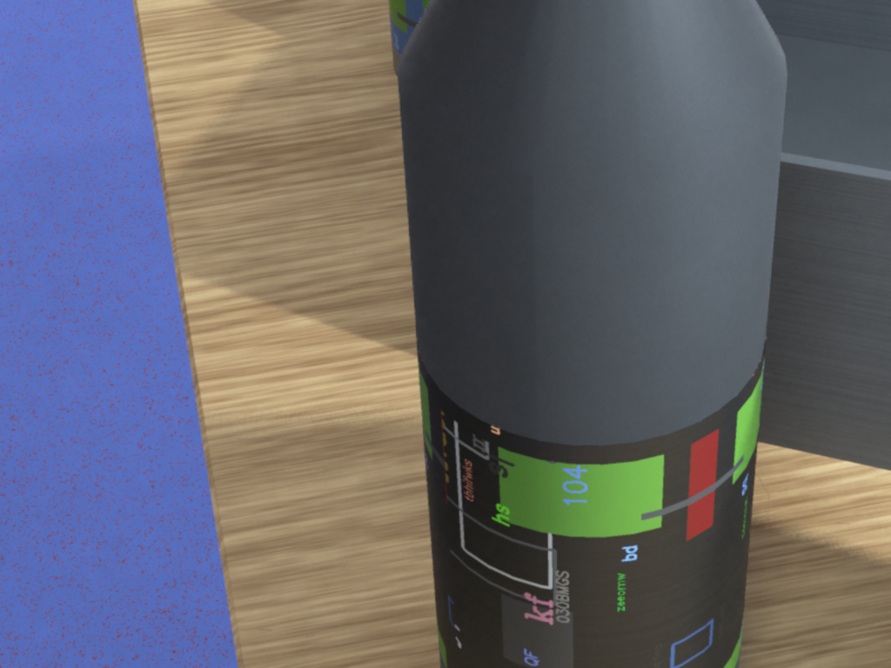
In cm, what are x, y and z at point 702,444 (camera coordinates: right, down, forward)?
(6.2, 2.7, 47.0)

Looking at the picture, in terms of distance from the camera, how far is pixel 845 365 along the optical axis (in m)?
0.644

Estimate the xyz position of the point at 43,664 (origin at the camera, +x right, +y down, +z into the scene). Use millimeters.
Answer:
(-323, 267, 1571)

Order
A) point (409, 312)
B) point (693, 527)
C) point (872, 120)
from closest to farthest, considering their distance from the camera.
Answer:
point (693, 527) → point (409, 312) → point (872, 120)

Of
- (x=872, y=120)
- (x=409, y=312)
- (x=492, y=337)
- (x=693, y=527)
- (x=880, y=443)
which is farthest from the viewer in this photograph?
(x=872, y=120)

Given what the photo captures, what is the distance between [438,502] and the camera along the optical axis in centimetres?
51.0

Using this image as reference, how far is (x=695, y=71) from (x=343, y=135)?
43.5 centimetres

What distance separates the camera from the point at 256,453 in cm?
68.6

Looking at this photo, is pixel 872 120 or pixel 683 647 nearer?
pixel 683 647

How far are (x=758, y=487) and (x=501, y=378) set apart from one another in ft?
0.761

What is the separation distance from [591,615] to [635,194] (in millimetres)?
133

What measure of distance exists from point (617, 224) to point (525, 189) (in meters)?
0.021

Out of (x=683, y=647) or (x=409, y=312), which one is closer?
(x=683, y=647)

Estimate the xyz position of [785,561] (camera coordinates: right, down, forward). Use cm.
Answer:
(11.1, 7.4, 63.7)

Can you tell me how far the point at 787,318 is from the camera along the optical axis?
0.640 metres

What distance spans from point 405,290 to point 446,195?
321 millimetres

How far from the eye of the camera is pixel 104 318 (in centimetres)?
189.9

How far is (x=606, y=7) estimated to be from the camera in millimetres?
401

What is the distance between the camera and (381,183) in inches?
31.68

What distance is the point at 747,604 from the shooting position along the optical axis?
2.046 ft

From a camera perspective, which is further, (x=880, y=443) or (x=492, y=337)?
(x=880, y=443)

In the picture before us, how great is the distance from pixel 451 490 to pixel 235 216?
12.61 inches

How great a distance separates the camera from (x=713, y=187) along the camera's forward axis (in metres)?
0.420
